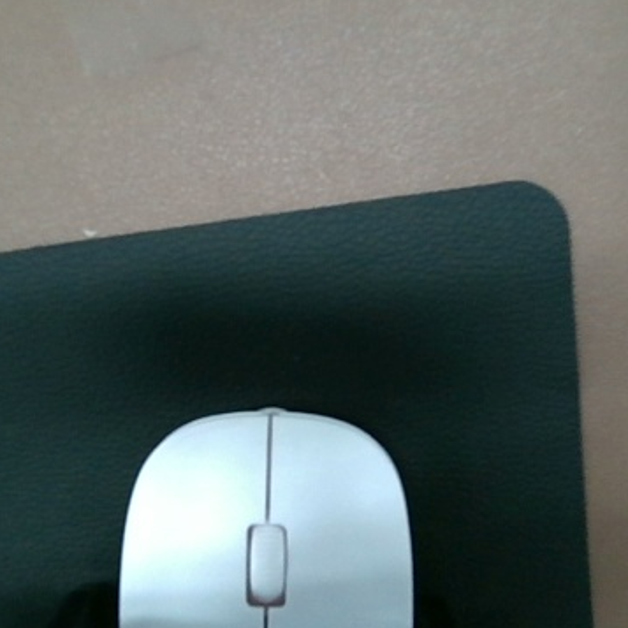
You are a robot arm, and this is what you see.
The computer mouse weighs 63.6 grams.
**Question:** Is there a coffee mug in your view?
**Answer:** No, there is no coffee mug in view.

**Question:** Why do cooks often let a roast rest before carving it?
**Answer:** Resting helps the meat keep more of its juices when it is cut.

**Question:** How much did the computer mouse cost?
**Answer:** I can't tell from the photo.

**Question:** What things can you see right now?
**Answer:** A white computer mouse, a dark mat and a brownish surface.

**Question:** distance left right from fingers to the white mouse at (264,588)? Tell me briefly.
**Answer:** 4 millimeters to the right.

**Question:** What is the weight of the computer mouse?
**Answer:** The computer mouse weighs 63.6 grams.

